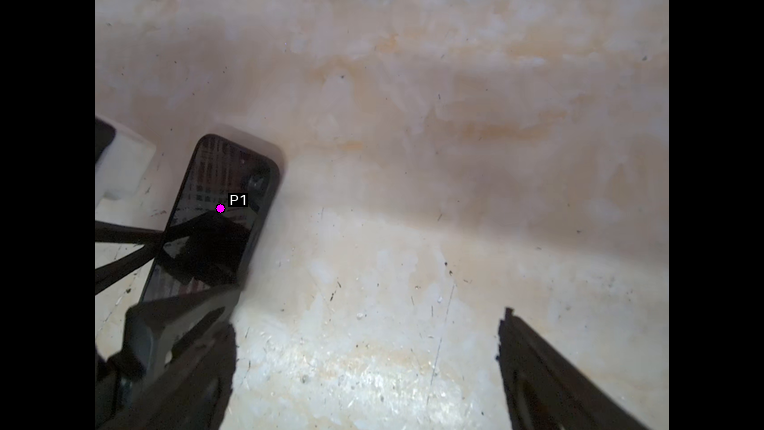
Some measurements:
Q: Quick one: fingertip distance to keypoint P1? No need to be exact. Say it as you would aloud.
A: seventeen centimetres
